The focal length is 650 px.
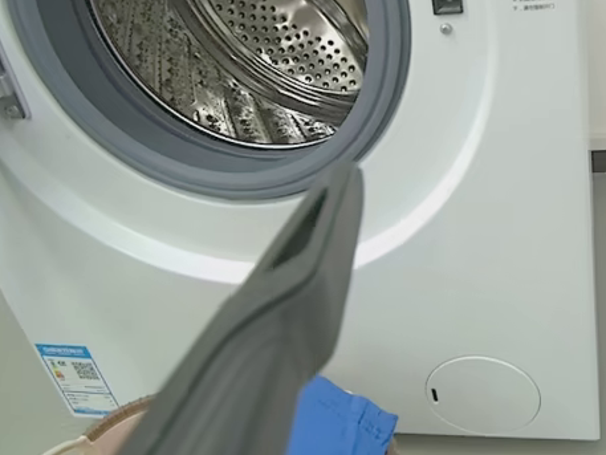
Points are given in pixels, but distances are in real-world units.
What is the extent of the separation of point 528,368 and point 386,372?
0.140 metres

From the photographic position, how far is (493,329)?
1.948 feet

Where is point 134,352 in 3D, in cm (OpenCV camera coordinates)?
(-17.0, 12.7, 77.6)

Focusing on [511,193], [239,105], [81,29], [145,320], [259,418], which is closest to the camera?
[259,418]

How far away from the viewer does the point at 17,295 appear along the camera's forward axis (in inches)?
30.80

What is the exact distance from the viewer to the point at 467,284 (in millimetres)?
574

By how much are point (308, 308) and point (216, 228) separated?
57.3 centimetres

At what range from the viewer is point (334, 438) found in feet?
1.781

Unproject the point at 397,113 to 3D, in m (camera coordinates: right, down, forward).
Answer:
(0.073, -0.092, 0.526)

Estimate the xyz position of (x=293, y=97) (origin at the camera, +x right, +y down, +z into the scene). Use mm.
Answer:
(-14, -179, 923)

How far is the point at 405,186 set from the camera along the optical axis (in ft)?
1.828

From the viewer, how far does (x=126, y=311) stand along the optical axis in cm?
74.0

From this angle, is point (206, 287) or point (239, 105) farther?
point (239, 105)

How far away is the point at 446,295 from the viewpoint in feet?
1.928

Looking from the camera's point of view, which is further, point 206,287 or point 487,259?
point 206,287

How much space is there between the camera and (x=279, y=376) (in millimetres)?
85

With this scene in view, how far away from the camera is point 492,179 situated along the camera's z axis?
50.5 centimetres

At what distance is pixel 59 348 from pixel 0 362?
31.9 cm

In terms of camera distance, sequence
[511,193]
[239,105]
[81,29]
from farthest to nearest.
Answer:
[239,105] > [81,29] > [511,193]

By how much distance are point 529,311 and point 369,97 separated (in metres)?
0.236

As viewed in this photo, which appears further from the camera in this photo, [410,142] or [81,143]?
[81,143]

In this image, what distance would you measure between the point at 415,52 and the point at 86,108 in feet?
1.011

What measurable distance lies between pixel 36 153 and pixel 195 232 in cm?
16.3
